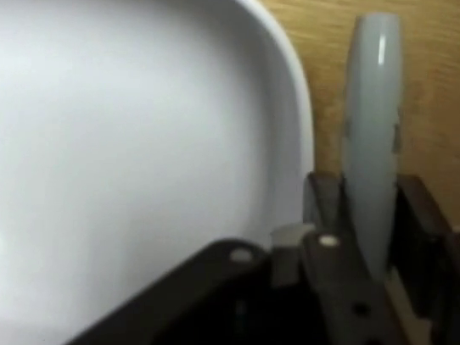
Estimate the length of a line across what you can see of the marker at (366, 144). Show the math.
True span ≈ 1.3 cm
Opposite edges: (343, 143), (396, 146)
Span in the image = √((396 − 343)² + (146 − 143)²) = 53 px
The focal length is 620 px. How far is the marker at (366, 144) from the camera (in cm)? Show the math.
Depth = focal length × true span / span in the image = 620 × 1.3 / 53 = 15.2 cm
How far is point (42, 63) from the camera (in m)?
0.23
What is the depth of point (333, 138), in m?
0.24
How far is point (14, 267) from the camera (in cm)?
26.3
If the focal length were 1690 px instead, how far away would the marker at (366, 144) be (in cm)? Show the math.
Depth = focal length × true span / span in the image = 1690 × 1.3 / 53 = 41.5 cm
